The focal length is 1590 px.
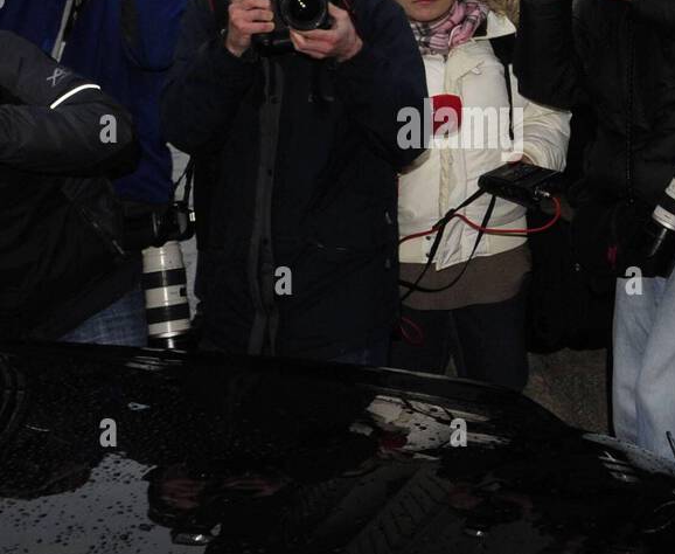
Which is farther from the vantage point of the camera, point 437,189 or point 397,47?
point 437,189

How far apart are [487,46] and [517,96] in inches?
7.3

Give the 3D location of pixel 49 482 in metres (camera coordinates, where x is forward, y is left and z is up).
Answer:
(2.34, 0.41, -0.29)

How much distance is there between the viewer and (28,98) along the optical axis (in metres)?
3.78

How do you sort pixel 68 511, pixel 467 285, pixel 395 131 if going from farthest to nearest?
pixel 467 285 → pixel 395 131 → pixel 68 511

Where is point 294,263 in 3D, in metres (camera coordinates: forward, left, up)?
(3.99, 0.11, 0.03)

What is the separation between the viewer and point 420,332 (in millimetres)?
4770

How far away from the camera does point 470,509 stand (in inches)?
94.9

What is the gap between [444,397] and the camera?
3151mm

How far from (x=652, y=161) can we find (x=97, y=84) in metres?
1.52

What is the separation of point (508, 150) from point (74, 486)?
2.79m

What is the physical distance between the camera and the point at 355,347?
13.3 feet

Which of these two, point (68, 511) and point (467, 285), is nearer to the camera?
point (68, 511)

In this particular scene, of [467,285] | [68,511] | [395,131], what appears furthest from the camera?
[467,285]

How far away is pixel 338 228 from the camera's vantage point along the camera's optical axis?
4023mm

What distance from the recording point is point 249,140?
4020mm

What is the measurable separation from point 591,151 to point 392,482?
2.30m

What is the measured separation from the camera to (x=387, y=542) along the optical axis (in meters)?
2.25

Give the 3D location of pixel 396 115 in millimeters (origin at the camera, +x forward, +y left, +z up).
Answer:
(3892, -145, 397)

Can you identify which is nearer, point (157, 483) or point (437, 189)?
point (157, 483)

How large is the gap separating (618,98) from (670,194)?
38cm

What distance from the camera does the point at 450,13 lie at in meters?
4.96

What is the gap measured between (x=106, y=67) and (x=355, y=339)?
1113 mm
